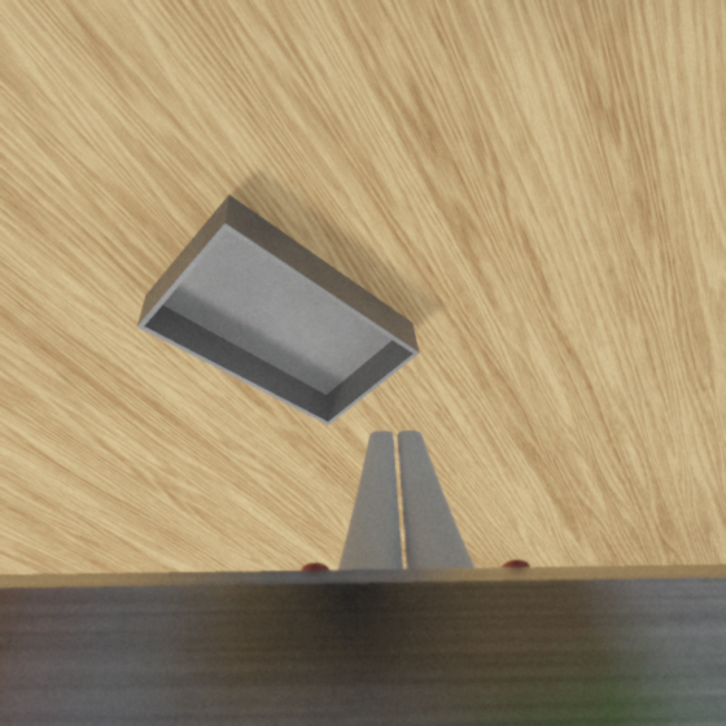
Is it more than 100 millimeters from the camera to the tray at [276, 315]?
Yes
What is the direct line distance between point [469, 331] and the tray at [276, 315]?
About 98 millimeters
How far does the camera sit from point [206, 322]?
About 285 millimeters
Compute the depth of point [81, 486] in camera coordinates.
About 369 millimeters
Point [676, 374] from point [144, 453], distance?
About 310 millimeters
